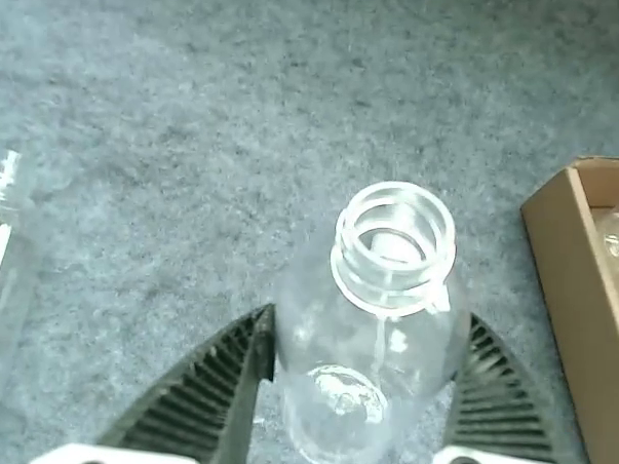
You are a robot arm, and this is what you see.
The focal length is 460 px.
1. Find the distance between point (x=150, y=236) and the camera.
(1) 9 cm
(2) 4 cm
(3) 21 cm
3
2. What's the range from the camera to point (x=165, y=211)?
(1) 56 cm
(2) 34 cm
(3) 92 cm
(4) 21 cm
4
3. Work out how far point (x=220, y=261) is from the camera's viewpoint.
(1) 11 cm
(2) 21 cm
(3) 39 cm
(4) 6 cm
2
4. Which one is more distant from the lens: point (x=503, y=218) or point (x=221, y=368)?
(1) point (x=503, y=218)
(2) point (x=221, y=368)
1
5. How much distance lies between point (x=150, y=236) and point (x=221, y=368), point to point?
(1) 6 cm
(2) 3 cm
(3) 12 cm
3
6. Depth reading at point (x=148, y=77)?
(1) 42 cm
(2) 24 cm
2
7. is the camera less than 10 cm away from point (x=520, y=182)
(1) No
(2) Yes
1
